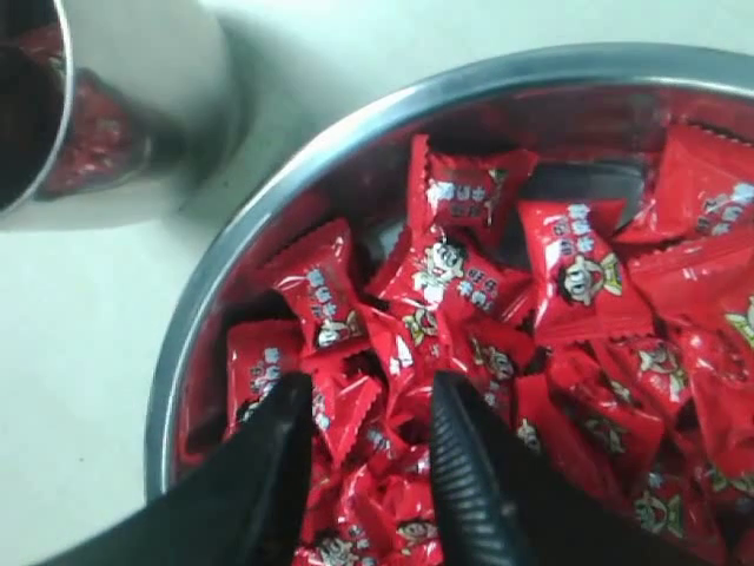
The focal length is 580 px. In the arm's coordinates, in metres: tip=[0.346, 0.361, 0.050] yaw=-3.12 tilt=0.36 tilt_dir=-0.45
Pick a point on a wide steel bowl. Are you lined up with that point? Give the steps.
Wide steel bowl: at (614, 94)
Where the gripper would land: (418, 348)
Gap right in the picture ~ 0.042 m
Gap up in the picture ~ 0.066 m
Picture right, in the arm's axes = (cos(yaw), sin(yaw)) = (cos(-3.12), sin(-3.12)) = (-1.000, -0.022)
Picture up, in the arm's axes = (-sin(yaw), cos(yaw)) = (0.022, -1.000)
Move = gap right * picture right + gap up * picture up = 0.042 * (-1.000, -0.022) + 0.066 * (0.022, -1.000) = (-0.041, -0.067) m
Target = tip + move = (0.346, 0.361) + (-0.041, -0.067) = (0.305, 0.294) m
Distance to move = sqrt((-0.041)**2 + (-0.067)**2) = 0.079 m
Lined up (within 0.02 m)? 0.079 >= 0.02, so no
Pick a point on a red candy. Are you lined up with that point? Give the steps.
Red candy: at (454, 189)
Where the gripper would land: (418, 348)
Gap right in the picture ~ 0.008 m
Gap up in the picture ~ 0.044 m
Picture right, in the arm's axes = (cos(yaw), sin(yaw)) = (cos(-3.12), sin(-3.12)) = (-1.000, -0.022)
Picture up, in the arm's axes = (-sin(yaw), cos(yaw)) = (0.022, -1.000)
Move = gap right * picture right + gap up * picture up = 0.008 * (-1.000, -0.022) + 0.044 * (0.022, -1.000) = (-0.007, -0.044) m
Target = tip + move = (0.346, 0.361) + (-0.007, -0.044) = (0.339, 0.317) m
Distance to move = sqrt((-0.007)**2 + (-0.044)**2) = 0.045 m
Lined up (within 0.02 m)? 0.045 >= 0.02, so no
